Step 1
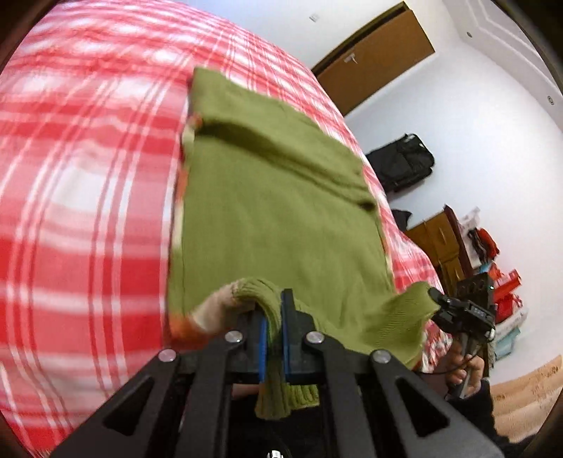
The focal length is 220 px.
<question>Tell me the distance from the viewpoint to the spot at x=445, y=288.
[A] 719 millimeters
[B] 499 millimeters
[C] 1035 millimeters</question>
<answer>[C]</answer>
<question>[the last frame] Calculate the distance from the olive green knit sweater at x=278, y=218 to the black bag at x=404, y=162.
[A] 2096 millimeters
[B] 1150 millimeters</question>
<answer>[A]</answer>
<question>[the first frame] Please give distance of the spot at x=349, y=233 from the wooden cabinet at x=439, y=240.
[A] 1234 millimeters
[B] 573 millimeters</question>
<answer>[A]</answer>
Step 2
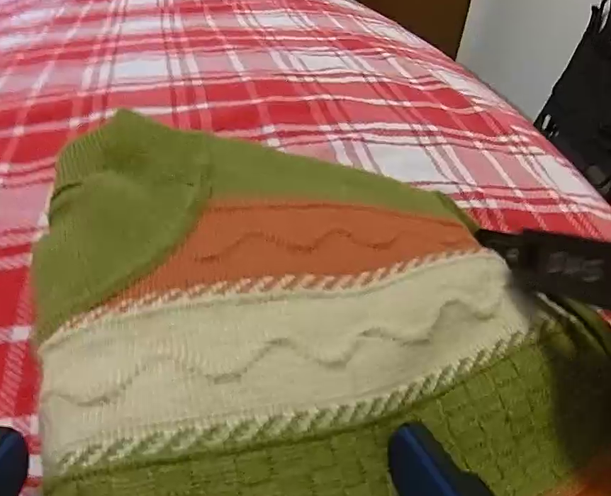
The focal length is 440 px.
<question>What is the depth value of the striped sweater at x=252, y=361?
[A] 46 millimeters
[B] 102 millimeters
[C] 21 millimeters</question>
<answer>[B]</answer>
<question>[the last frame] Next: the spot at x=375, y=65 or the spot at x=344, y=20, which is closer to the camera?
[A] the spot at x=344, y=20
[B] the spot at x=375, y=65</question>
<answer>[B]</answer>
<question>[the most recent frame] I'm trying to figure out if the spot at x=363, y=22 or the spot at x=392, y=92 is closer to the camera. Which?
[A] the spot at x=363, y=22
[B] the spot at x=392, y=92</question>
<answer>[B]</answer>
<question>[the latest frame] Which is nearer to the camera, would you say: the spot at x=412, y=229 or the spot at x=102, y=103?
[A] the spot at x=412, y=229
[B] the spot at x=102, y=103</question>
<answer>[A]</answer>
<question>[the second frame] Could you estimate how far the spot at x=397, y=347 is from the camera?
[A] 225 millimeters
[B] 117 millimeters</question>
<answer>[B]</answer>
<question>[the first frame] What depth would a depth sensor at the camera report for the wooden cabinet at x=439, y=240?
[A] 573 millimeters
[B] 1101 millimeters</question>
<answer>[B]</answer>
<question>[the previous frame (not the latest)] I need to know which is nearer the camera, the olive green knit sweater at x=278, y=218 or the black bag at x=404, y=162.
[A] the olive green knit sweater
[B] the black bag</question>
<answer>[A]</answer>
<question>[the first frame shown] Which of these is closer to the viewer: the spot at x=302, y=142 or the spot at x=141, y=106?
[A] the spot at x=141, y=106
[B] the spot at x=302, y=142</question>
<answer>[A]</answer>
